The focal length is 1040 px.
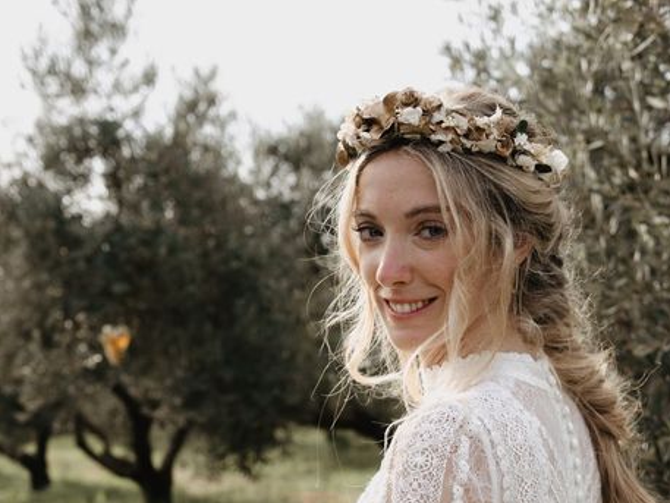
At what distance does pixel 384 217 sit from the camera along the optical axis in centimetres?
256

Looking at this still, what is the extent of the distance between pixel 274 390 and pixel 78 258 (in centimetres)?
316

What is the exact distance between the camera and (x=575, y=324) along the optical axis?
9.32ft

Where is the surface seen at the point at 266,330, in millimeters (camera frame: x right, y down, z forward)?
(-926, 1065, 13944)

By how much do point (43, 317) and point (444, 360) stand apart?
37.4 feet

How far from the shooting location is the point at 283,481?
21877 mm

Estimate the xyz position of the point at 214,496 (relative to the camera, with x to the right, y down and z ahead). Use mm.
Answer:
(-2249, 4580, 19338)

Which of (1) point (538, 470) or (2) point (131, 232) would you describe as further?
(2) point (131, 232)

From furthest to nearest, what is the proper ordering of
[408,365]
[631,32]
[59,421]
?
[59,421] → [631,32] → [408,365]

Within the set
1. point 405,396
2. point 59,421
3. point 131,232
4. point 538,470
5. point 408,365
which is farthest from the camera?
point 59,421

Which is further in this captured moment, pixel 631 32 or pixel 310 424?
pixel 310 424

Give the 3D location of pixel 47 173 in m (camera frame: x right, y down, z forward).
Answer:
(-3.77, -1.02, 13.71)

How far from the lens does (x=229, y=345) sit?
13931mm

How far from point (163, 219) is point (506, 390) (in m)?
11.5

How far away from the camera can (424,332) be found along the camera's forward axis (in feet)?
8.64

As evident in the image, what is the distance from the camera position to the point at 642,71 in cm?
525

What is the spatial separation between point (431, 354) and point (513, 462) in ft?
1.96

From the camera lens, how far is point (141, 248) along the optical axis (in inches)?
516

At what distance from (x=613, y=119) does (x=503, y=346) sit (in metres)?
3.28

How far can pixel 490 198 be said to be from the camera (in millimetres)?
2597

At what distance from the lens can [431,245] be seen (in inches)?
99.6

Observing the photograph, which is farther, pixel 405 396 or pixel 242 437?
pixel 242 437

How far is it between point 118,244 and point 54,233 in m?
0.81
